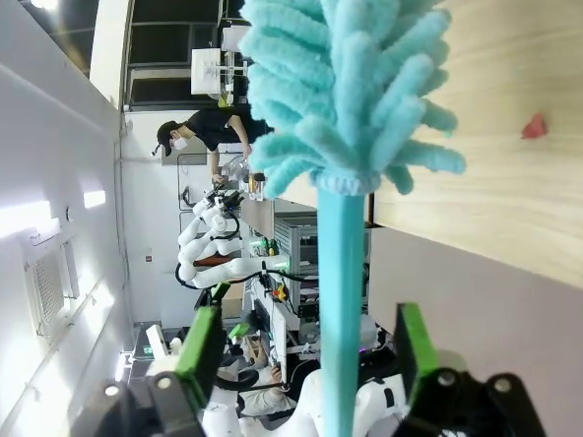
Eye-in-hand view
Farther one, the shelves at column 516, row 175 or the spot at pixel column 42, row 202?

the spot at pixel column 42, row 202

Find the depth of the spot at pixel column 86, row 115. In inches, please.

153.2 inches

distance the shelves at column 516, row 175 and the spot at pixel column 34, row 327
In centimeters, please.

299.0 centimeters

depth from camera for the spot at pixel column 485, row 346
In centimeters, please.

60.5 centimeters

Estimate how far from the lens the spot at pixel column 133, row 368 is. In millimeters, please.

4853 millimeters

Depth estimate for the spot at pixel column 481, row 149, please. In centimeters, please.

22.1 centimeters

